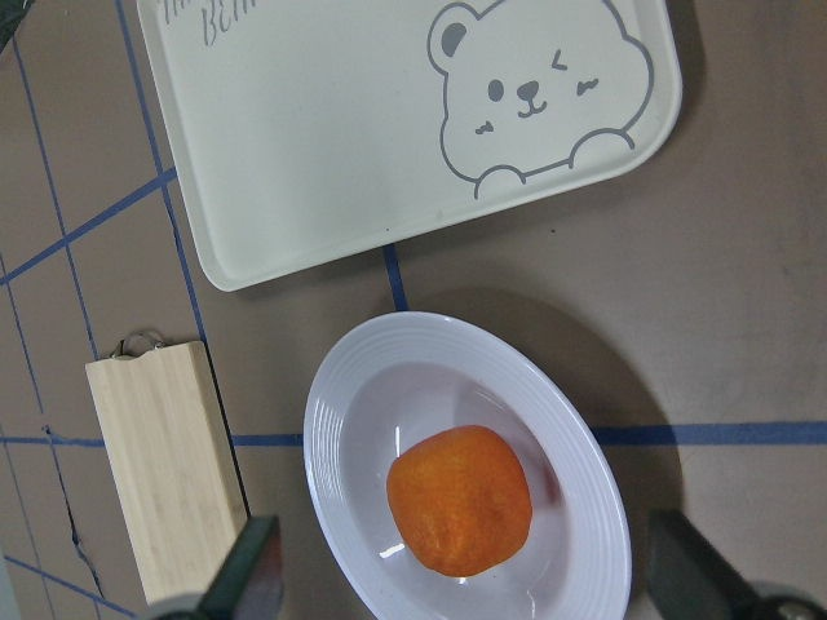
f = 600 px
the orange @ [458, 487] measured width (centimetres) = 6.9
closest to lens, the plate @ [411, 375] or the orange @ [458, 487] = orange
